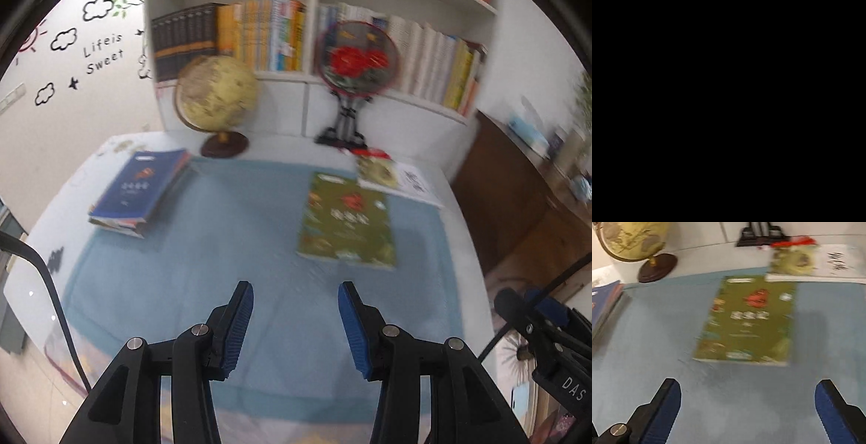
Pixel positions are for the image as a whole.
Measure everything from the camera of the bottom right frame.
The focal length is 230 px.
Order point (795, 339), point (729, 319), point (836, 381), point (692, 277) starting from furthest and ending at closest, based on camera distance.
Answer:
point (692, 277) > point (729, 319) > point (795, 339) > point (836, 381)

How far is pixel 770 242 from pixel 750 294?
210mm

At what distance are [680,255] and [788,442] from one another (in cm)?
61.8

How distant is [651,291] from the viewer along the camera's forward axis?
0.588m

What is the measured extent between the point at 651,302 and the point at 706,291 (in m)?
0.152

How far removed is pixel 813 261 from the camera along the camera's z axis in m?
0.478

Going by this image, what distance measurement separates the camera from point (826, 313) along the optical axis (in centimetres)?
38.0

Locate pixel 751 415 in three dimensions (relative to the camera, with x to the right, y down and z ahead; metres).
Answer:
(0.031, 0.118, 0.313)

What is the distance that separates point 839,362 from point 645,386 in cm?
33.5

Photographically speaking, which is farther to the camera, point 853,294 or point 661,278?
point 661,278

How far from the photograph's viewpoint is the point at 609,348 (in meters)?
0.496

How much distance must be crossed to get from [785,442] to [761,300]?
27.4cm

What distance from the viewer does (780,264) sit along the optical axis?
1.642 ft

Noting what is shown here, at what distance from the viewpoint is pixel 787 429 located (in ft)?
0.938

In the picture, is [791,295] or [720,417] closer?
[720,417]

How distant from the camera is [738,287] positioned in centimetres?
49.0

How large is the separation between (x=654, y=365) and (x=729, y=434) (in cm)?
20.2

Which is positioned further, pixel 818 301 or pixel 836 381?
pixel 818 301

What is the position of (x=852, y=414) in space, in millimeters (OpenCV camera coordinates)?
(49, 33, 79)

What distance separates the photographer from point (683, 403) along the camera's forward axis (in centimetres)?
35.6

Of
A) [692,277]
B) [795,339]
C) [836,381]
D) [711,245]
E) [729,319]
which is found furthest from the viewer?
[711,245]

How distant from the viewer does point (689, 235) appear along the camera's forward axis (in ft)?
2.222

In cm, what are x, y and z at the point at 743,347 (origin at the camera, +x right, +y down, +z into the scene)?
(2.4, 2.4, 39.2)
